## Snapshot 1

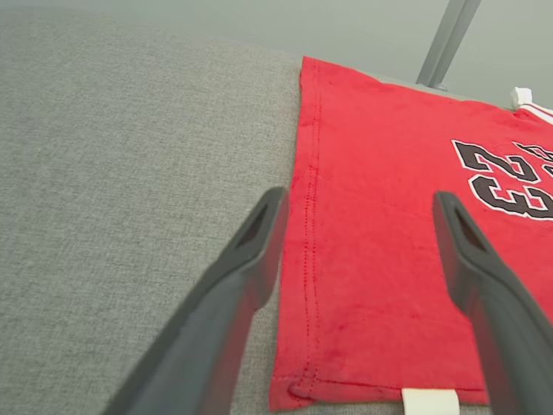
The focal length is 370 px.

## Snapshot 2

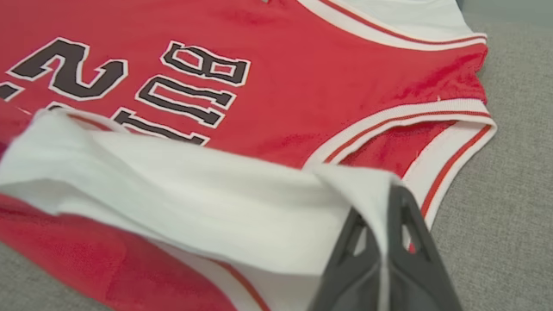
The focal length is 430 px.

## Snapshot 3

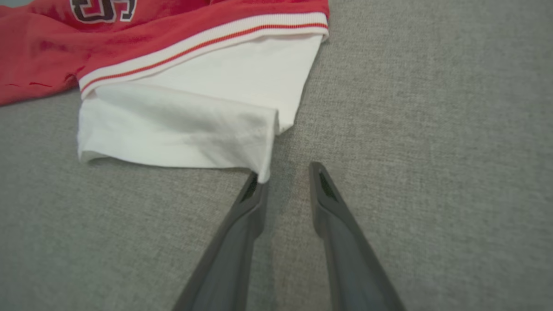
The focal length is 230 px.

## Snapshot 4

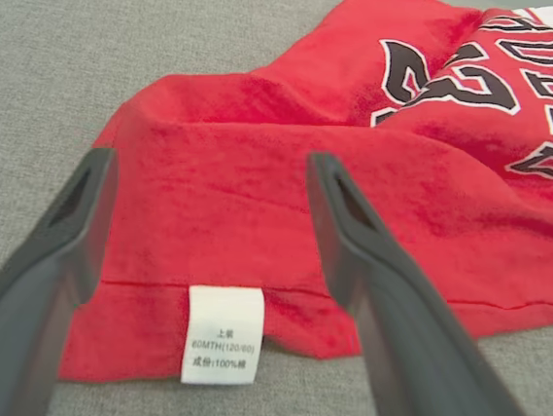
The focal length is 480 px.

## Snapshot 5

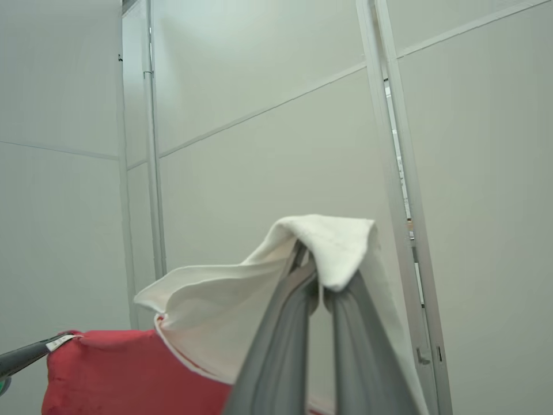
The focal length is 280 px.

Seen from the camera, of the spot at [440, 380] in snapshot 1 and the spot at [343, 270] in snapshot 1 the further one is the spot at [343, 270] in snapshot 1.
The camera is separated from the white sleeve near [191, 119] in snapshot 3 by 0.107 m.
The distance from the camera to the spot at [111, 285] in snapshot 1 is 0.182 m.
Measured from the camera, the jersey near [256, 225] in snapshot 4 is 0.179 m away.
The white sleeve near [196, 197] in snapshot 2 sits 0.123 m from the camera.
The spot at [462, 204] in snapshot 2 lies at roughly 0.188 m from the camera.
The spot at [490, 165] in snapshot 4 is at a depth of 0.238 m.
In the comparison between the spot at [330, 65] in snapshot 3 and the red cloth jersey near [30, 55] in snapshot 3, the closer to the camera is the spot at [330, 65] in snapshot 3.
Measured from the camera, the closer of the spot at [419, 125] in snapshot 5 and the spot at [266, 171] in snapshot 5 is the spot at [419, 125] in snapshot 5.
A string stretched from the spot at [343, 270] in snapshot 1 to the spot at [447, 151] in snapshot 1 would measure 0.167 m.
